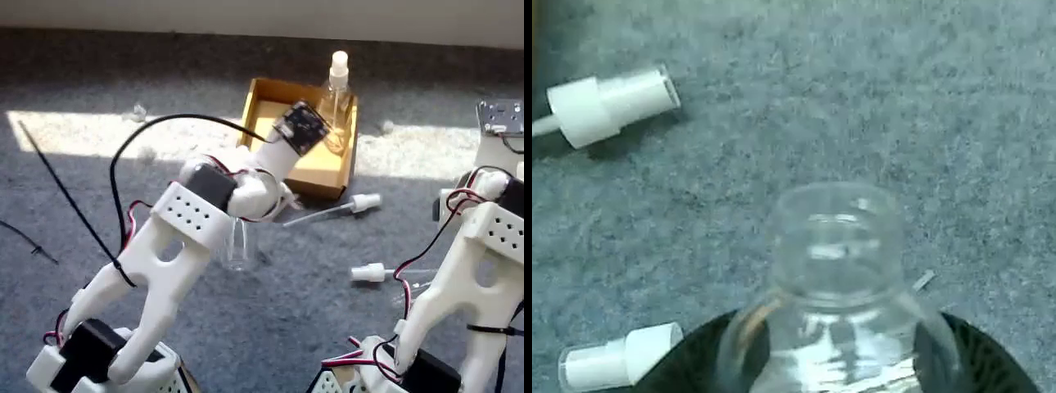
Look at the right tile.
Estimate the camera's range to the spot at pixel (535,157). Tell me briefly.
I'd estimate 23.4 centimetres.
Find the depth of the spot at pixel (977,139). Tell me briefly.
About 23.9 centimetres from the camera.
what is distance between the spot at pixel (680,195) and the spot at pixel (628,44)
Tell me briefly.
Approximately 6.0 centimetres.
